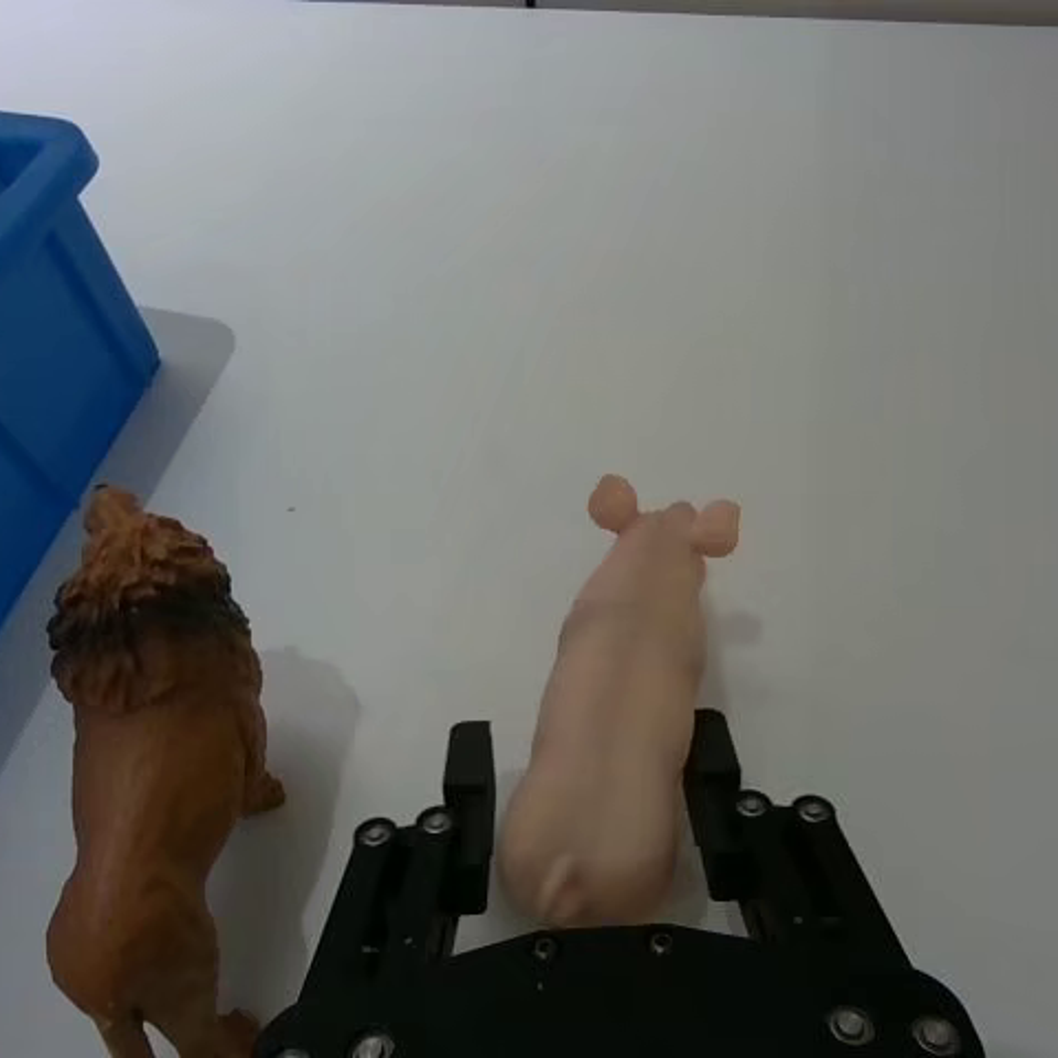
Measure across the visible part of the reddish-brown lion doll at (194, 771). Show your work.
Real span: about 3.4 cm
Edges: (73, 771), (270, 771)
Span in pixels = 270 - 73 = 197 px
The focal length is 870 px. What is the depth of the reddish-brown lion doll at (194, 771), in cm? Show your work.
Distance from the camera = focal length * real span / span in pixels = 870 * 3.4 / 197 = 15.0 cm
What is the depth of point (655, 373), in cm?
25.6
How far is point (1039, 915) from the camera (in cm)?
16.6
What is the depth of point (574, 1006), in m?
0.10
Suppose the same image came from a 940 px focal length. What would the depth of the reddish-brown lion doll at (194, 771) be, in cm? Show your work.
Distance from the camera = focal length * real span / span in pixels = 940 * 3.4 / 197 = 16.2 cm
